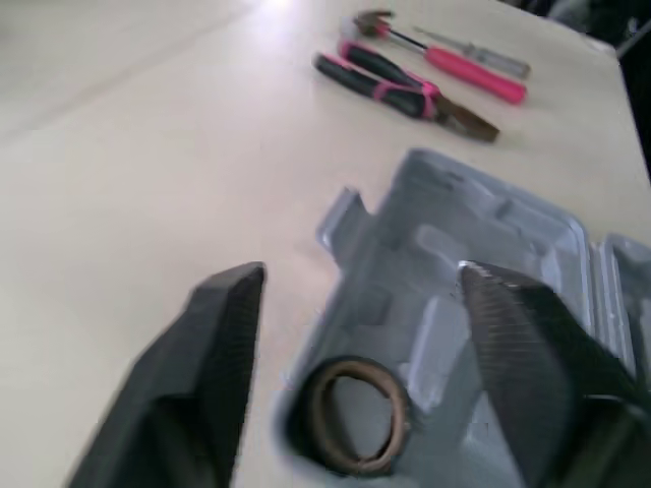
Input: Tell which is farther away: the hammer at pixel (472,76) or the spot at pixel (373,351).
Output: The hammer at pixel (472,76)
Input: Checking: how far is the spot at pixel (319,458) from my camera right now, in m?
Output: 0.136 metres
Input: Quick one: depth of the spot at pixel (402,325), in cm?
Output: 18.6 centimetres
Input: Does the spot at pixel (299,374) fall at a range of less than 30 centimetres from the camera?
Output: Yes
